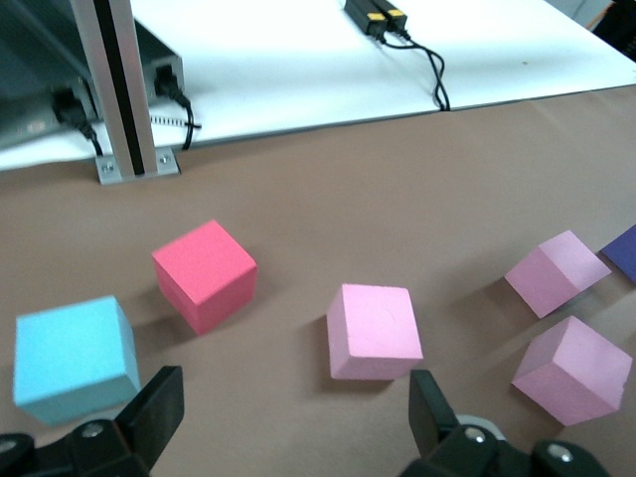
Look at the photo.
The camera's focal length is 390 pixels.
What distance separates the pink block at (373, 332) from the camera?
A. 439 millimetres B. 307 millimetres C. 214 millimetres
B
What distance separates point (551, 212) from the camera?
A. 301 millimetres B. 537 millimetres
B
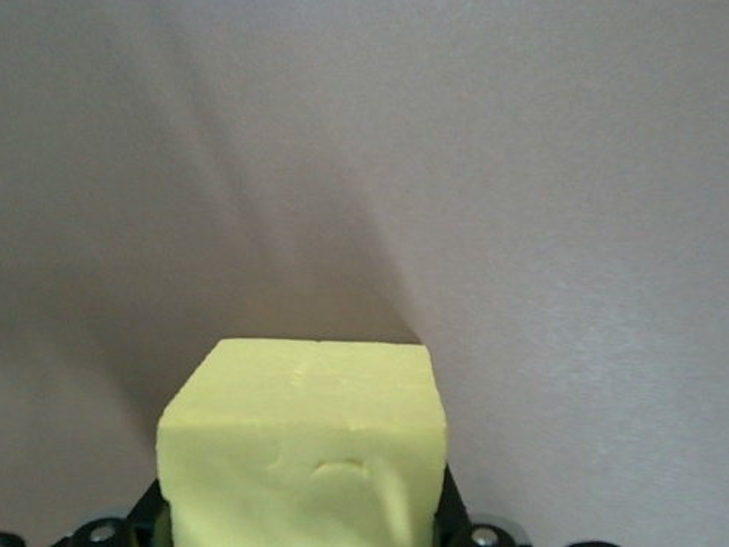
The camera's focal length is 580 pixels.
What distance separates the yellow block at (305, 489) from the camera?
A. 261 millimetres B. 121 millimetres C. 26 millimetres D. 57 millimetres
B
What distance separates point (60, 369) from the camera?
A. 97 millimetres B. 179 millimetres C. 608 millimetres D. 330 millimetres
B
